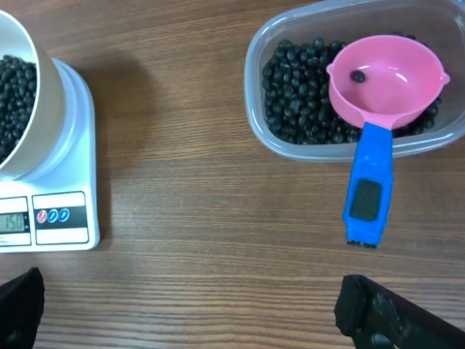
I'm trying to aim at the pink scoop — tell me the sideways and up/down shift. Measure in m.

right: 0.151 meters; up: 0.020 meters

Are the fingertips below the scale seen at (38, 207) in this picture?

yes

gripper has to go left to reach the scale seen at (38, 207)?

yes

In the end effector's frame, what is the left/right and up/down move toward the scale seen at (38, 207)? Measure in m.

left: 0.174 meters; down: 0.105 meters

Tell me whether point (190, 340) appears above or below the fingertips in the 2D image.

below

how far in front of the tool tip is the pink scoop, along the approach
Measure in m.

around 0.182 meters

